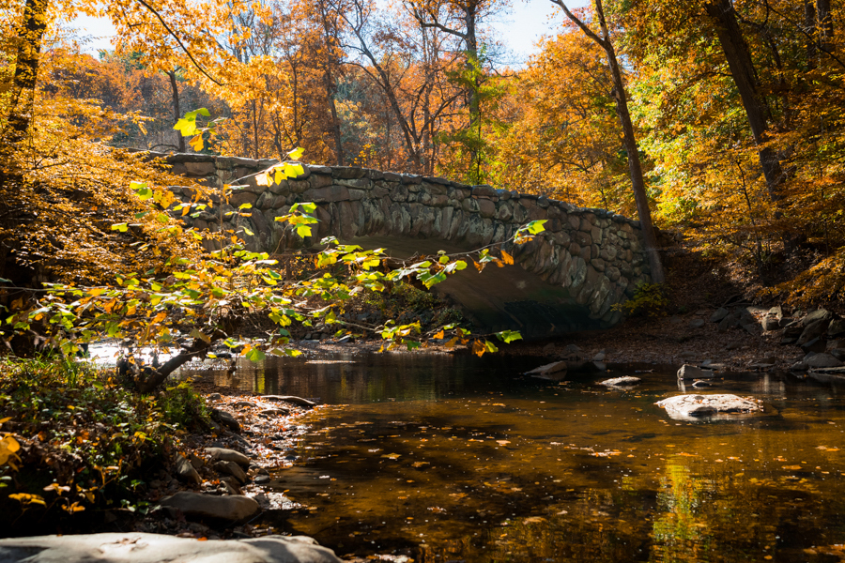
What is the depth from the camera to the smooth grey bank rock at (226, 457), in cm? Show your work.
Opposite edges: (203, 449), (249, 460)
True span parallel to the image plane ≈ 30.5 cm
Span in the image = √((249 − 203)² + (460 − 449)²) = 47 px
Focal length ≈ 610 px
Distance from the camera = focal length × true span ÷ span in the image = 610 × 30.5 ÷ 47 = 395.9 cm
